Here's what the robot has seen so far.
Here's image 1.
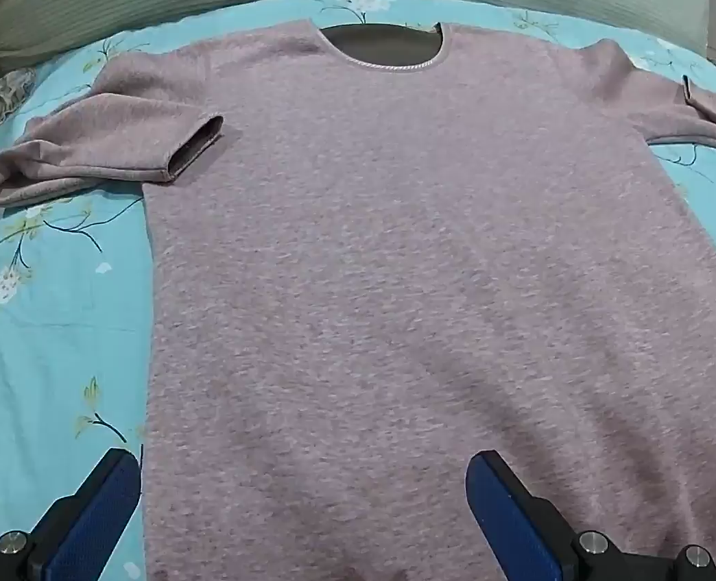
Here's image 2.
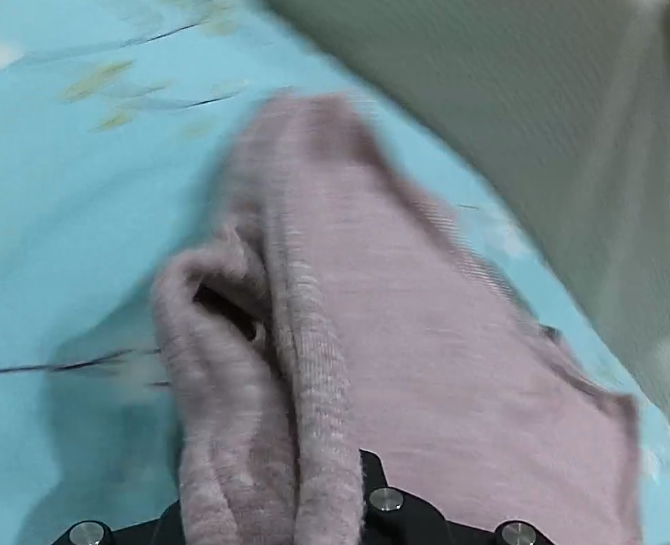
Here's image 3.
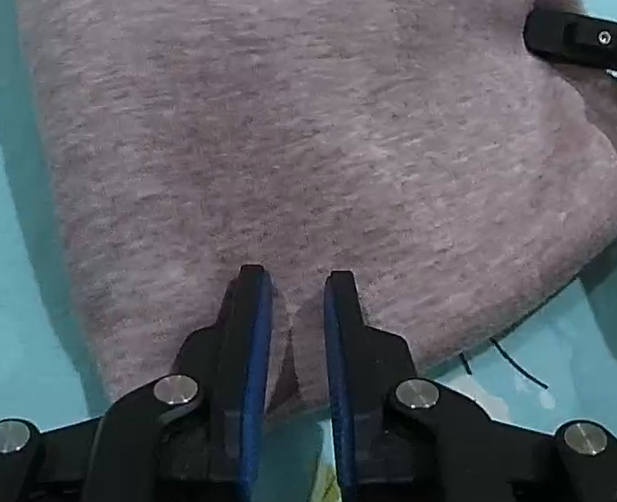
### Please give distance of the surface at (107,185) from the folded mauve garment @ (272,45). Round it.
2in

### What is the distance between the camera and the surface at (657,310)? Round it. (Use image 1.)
9in

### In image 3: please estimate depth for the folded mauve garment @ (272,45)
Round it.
5in

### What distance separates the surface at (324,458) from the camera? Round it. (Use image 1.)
7in

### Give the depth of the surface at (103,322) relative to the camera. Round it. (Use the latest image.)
4in

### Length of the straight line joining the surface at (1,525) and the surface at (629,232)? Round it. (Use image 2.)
25in

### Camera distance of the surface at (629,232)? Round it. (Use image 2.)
18in

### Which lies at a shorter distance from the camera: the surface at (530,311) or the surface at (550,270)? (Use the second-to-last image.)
the surface at (530,311)

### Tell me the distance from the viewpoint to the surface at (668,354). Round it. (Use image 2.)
22in

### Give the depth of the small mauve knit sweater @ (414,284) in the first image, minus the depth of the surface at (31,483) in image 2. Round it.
6in

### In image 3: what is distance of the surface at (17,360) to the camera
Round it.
4in

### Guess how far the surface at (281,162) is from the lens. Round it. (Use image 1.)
12in

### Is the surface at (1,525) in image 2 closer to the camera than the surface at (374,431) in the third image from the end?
yes

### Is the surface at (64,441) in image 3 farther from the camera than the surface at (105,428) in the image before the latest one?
no

